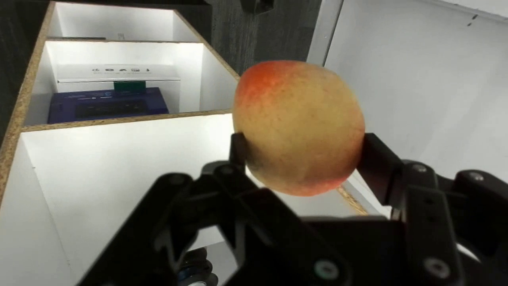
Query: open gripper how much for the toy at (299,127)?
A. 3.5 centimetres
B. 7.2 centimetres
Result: B. 7.2 centimetres
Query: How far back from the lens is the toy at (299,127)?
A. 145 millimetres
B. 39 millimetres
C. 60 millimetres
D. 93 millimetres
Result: A. 145 millimetres
